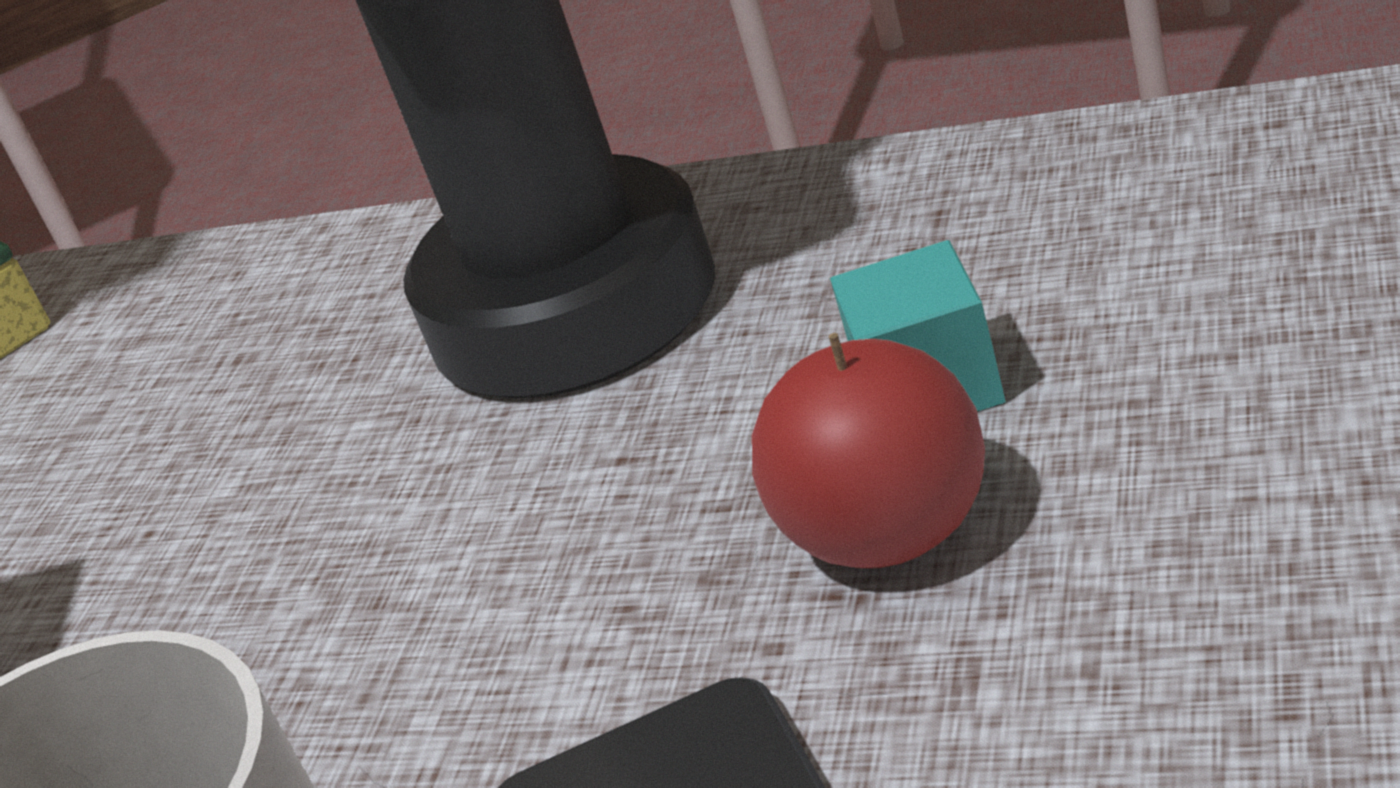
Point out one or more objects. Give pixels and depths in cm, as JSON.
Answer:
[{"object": "cube", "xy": [924, 314], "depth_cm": 54.7}]

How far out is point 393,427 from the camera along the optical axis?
645 mm

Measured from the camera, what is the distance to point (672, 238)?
628 millimetres

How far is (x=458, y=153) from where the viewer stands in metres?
0.605

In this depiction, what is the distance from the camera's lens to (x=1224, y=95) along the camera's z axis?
2.196 ft

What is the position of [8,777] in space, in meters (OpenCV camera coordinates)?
(-0.147, 0.081, 0.420)

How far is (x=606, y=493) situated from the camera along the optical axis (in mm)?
583

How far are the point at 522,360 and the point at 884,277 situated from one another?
124 mm

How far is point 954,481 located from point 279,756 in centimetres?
19.0

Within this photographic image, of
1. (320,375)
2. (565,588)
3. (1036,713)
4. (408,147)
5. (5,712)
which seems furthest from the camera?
(408,147)

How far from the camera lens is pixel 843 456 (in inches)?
19.23

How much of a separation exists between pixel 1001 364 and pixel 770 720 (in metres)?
0.154

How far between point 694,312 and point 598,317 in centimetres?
3.9

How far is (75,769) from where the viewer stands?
0.428 meters

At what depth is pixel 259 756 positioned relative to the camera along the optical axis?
373 mm

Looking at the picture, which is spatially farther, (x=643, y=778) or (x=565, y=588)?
(x=565, y=588)

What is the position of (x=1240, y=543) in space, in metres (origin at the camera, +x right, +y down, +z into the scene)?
(0.135, 0.037, 0.493)

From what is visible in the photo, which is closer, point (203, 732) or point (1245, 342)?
point (203, 732)
